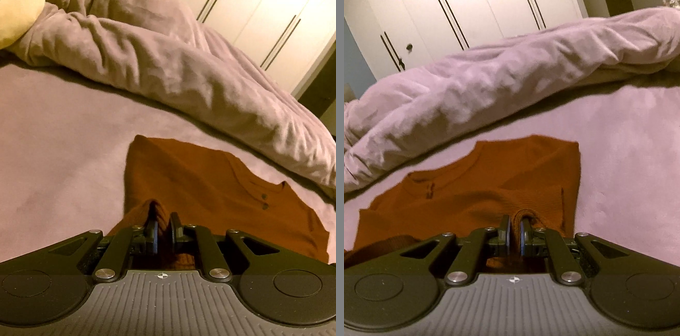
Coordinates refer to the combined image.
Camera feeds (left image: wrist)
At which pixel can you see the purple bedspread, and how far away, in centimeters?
(32,155), 19.9 centimeters

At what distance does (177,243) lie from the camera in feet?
0.326

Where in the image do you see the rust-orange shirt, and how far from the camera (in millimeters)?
(212,186), 281 millimeters

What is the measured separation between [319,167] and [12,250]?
0.658m

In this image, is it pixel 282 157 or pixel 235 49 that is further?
pixel 235 49

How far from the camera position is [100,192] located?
214 mm

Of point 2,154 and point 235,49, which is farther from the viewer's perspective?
point 235,49

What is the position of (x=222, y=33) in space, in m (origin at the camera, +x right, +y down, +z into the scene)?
(0.547, -1.323, 1.522)

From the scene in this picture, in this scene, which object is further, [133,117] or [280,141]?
[280,141]

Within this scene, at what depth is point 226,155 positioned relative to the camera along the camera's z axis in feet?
1.093

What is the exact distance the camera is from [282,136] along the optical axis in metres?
0.393

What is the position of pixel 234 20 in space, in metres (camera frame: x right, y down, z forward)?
(0.657, -1.433, 1.396)

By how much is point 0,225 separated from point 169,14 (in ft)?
1.973

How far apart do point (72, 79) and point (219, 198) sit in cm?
35.3

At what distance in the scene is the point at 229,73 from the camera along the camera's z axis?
359mm

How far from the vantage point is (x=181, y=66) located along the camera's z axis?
0.338 metres

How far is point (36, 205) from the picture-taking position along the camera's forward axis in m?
0.168

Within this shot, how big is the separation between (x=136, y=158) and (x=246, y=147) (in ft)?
0.968

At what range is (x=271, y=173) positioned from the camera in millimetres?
413
